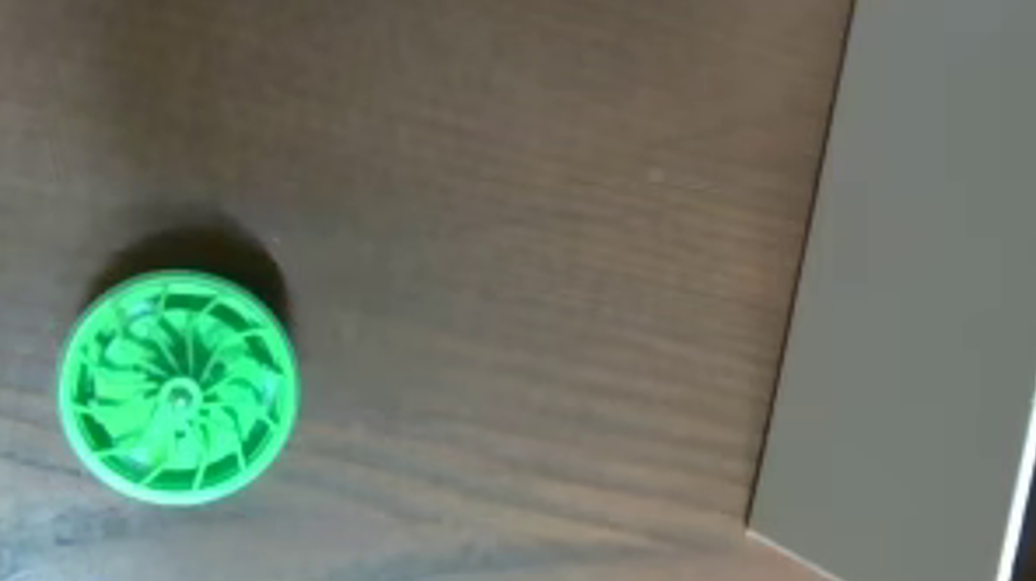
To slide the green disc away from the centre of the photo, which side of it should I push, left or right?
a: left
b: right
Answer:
b
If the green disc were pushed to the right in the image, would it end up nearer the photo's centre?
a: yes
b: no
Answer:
a
